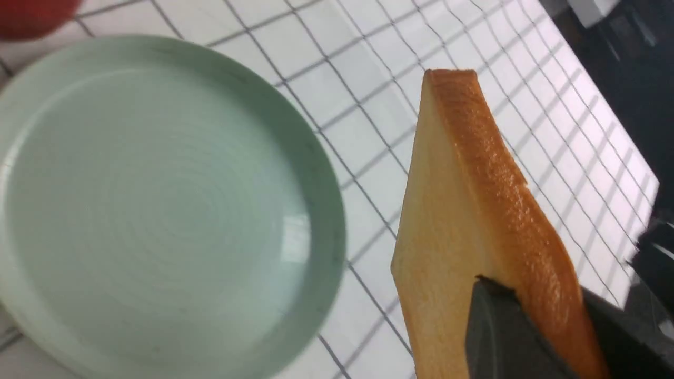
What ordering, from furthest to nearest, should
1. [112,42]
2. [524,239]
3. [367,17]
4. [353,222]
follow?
[367,17], [353,222], [112,42], [524,239]

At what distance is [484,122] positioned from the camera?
13.6cm

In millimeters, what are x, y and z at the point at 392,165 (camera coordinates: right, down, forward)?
(41, -24, 369)

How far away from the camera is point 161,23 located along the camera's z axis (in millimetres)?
288

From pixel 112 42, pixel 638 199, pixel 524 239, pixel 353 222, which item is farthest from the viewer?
pixel 638 199

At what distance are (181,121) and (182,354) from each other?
124 mm

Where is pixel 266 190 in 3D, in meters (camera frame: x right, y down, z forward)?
(-0.044, -0.003, 0.286)

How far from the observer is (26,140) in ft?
0.69

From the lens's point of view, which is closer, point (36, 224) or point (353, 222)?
point (36, 224)

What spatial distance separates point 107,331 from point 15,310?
0.117 feet

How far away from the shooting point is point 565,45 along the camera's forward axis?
600 mm

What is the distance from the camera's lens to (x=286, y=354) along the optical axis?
24.6 cm

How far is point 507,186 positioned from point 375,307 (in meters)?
0.21

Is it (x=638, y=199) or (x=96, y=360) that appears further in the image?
(x=638, y=199)

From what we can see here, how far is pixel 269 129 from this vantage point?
0.971ft

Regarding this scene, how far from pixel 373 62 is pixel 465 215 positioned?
0.987 ft

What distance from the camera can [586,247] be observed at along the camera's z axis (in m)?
0.47

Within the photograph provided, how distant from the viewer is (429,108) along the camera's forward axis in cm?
14.6

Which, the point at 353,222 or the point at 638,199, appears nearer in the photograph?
the point at 353,222

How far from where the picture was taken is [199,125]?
0.27 meters

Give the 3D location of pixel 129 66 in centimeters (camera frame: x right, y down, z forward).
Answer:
(-11.0, -6.8, 25.2)

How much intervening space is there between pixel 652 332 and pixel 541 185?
1.308 feet

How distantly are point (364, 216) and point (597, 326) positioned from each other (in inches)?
9.48
